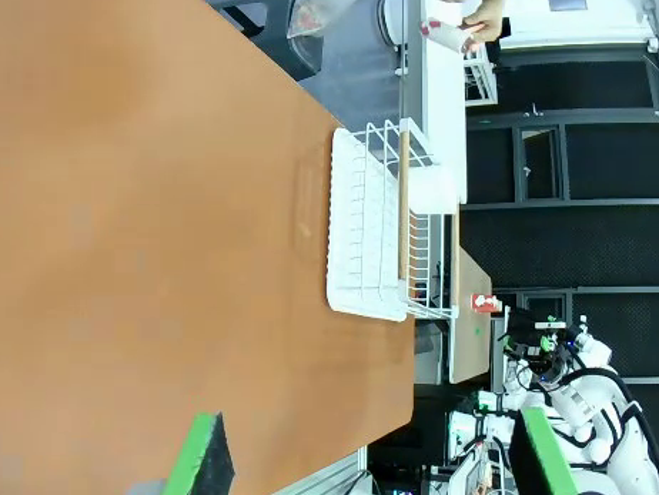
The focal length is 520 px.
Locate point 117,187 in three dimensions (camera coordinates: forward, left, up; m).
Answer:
(0.438, 0.190, 0.055)

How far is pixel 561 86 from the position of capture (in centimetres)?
488.2

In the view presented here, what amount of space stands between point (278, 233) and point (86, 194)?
32.5 centimetres

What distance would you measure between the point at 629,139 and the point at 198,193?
5.088m

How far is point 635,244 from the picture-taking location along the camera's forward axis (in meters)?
4.298

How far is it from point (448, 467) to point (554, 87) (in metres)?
4.310

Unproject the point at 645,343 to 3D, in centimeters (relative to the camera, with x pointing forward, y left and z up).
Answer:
(411.1, -291.3, -85.3)

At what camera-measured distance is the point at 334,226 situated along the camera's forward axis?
2.830 ft

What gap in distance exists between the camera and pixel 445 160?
4.961 feet

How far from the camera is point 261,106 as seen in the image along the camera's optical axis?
671mm

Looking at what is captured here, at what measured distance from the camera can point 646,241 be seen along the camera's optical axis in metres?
4.245

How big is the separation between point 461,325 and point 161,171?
1.878 metres

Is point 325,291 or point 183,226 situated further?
point 325,291

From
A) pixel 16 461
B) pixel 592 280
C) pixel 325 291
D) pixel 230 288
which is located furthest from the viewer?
pixel 592 280

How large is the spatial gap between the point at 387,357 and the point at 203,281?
63.7cm

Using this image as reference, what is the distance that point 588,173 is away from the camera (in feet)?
15.203

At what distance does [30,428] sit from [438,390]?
7.101ft

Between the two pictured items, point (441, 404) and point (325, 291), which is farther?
point (441, 404)

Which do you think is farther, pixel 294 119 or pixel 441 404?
pixel 441 404

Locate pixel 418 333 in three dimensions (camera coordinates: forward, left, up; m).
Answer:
(2.699, -0.472, -0.453)

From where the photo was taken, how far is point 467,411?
2341mm

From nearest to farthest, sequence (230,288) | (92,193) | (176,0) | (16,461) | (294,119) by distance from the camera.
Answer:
1. (16,461)
2. (92,193)
3. (176,0)
4. (230,288)
5. (294,119)

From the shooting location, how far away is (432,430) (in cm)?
205.7
